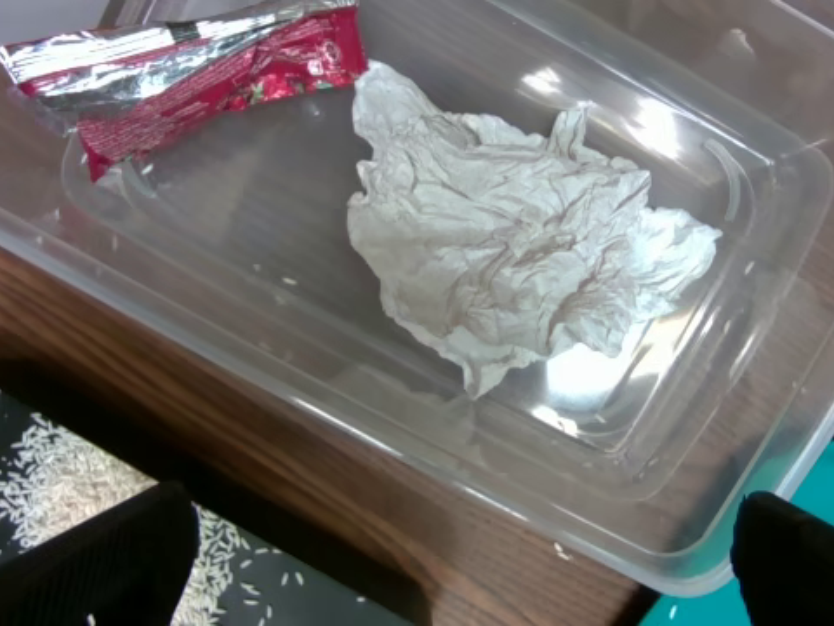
the red snack wrapper lateral side vs the fingertips	Left.
the red snack wrapper camera distance	21.5 cm.
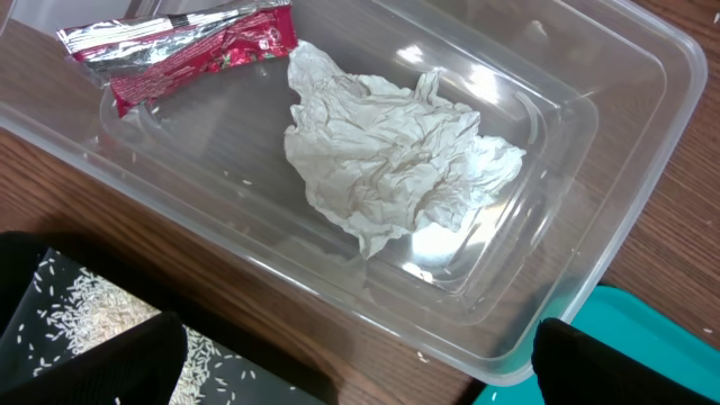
the teal tray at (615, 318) lateral side vs the fingertips	Right.
the red snack wrapper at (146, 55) camera distance	21.6 cm.
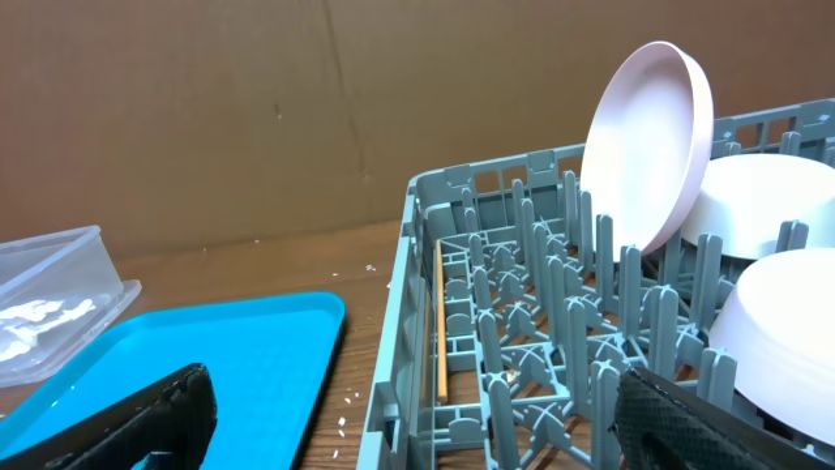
the bowl at (650, 132) lateral side vs the fingertips	Right.
the bowl at (650, 132) camera distance	36.8 cm.
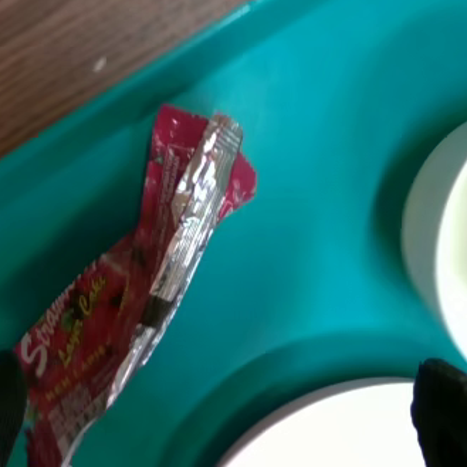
the teal tray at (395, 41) lateral side vs the fingertips	Right.
the teal tray camera distance	18.8 cm.
